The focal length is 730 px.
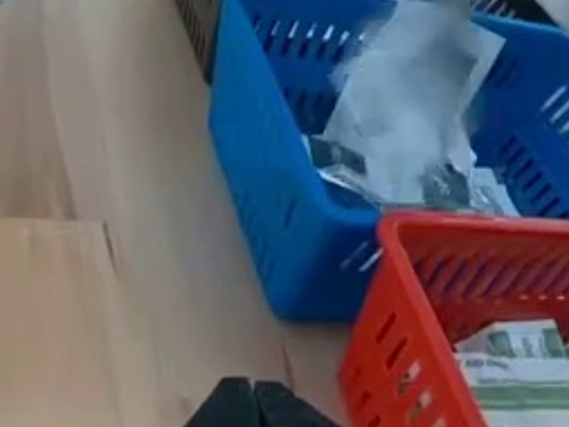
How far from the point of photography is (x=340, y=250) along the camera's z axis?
0.613 ft

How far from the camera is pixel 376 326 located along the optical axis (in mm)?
182

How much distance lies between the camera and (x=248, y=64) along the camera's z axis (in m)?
0.22

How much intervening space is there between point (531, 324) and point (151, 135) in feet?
0.46

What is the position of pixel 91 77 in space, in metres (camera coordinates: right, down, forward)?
(-0.073, -0.051, 0.272)

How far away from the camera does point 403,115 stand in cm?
28.5

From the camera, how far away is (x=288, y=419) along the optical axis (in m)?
0.09

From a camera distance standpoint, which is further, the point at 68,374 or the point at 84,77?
the point at 84,77

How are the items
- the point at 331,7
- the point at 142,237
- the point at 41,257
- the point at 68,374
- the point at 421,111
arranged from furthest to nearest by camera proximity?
the point at 421,111 → the point at 331,7 → the point at 142,237 → the point at 41,257 → the point at 68,374

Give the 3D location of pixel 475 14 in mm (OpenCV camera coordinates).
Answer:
(68, -71, 285)

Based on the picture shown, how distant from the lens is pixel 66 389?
17.7 cm

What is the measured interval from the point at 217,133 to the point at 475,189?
9.5 centimetres

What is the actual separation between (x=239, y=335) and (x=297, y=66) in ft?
0.35

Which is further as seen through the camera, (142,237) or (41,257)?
(142,237)

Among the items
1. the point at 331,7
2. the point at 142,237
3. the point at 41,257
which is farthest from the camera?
the point at 331,7

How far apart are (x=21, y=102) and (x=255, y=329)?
0.11 meters

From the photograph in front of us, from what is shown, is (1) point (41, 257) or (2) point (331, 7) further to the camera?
(2) point (331, 7)

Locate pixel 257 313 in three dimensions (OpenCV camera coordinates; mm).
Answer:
(-9, 30, 221)

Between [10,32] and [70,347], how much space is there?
14.3 centimetres

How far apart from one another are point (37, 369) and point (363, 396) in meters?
0.09

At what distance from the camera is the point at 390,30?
0.27m

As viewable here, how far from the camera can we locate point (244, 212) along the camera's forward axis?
9.38 inches

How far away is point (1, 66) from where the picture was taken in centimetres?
25.7
